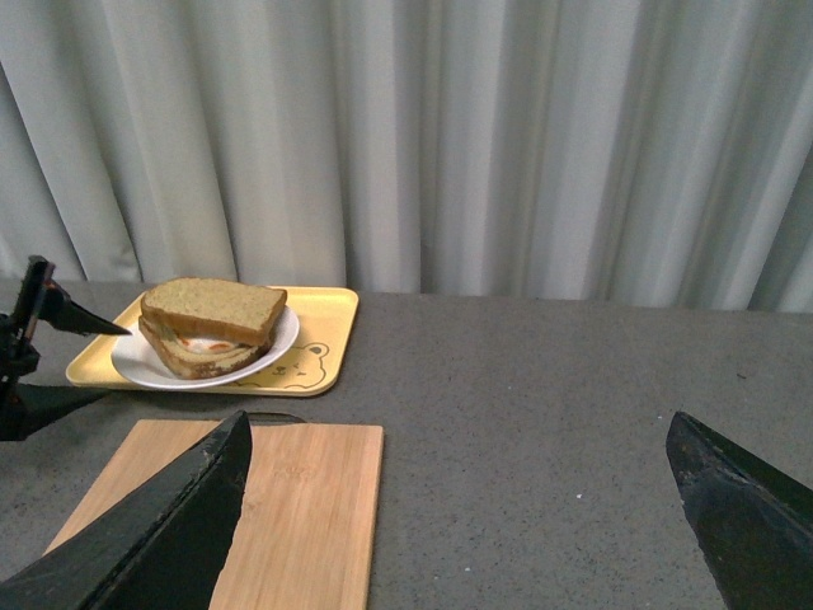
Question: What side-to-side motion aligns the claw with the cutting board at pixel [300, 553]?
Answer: Probably 0.085 m to the left.

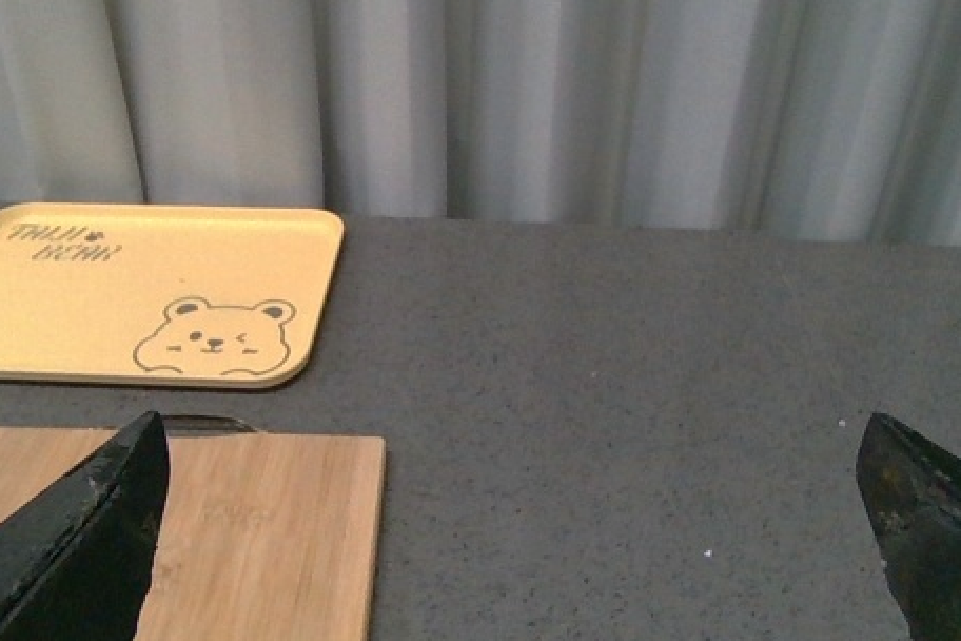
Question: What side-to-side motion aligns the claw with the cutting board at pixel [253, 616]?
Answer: Probably 0.086 m to the left.

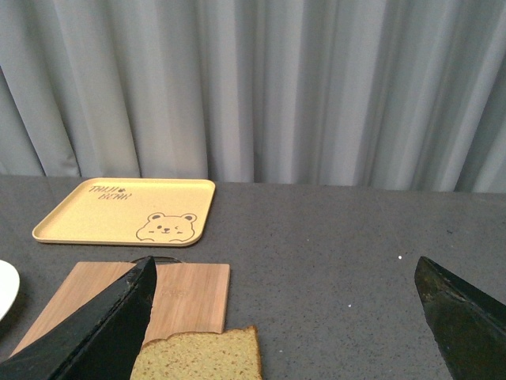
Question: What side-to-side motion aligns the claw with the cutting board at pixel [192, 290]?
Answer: Probably 0.093 m to the left.

